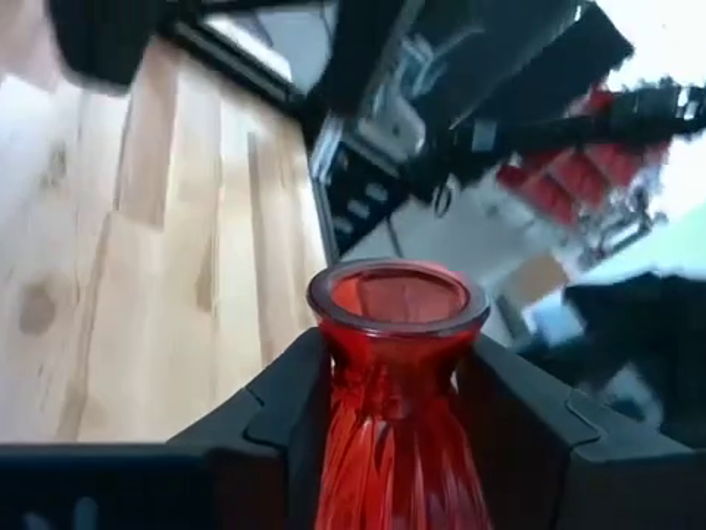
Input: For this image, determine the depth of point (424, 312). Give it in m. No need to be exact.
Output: 0.11 meters
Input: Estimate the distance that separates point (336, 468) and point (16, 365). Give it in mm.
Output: 235 millimeters
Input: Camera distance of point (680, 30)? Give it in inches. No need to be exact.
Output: 147 inches
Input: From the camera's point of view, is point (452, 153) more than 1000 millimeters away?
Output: no
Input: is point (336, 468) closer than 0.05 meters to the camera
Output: no
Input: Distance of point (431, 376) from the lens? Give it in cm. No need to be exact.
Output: 9 centimeters
